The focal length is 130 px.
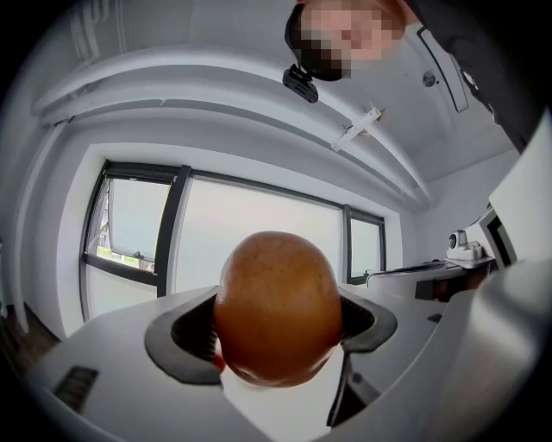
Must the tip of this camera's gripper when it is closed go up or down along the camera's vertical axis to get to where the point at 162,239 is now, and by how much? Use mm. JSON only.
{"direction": "down", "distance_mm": 78}

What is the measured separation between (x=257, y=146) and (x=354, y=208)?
1.29 metres

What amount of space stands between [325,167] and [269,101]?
67.3 cm

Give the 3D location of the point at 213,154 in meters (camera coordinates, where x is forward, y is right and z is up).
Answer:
(0.748, -0.405, 0.427)

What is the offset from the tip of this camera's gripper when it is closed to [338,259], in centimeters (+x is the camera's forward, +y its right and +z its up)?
(120.7, 68.1, -37.5)

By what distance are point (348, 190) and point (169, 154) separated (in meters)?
1.46

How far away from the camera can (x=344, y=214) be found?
1362 mm

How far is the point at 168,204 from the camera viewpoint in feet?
2.56

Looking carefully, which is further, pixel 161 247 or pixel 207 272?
pixel 207 272

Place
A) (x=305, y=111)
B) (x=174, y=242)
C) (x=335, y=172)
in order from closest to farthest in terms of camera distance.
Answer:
(x=305, y=111) → (x=174, y=242) → (x=335, y=172)

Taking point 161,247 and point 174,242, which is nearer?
point 161,247

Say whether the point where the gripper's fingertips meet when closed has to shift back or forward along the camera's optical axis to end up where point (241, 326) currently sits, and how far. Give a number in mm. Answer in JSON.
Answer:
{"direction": "back", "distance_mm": 45}

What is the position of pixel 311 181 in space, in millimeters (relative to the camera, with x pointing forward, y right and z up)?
(1001, 289, 312)

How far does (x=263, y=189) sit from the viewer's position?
1.12 meters

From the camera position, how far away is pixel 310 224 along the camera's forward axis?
50.19 inches

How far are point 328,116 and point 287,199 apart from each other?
763mm

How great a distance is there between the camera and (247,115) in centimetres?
70.1

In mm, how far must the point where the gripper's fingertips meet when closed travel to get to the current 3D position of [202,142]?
937

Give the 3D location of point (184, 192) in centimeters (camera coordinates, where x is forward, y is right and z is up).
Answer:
(85.8, -69.4, 21.6)

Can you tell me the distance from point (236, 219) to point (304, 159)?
0.72 m

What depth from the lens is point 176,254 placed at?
803 mm

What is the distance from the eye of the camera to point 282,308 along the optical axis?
6.3cm

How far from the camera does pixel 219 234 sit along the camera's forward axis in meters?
0.96

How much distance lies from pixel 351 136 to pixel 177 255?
1.48m

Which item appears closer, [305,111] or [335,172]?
[305,111]

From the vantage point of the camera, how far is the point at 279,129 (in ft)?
2.64

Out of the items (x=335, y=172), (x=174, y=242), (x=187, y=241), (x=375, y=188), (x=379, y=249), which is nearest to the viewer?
(x=174, y=242)
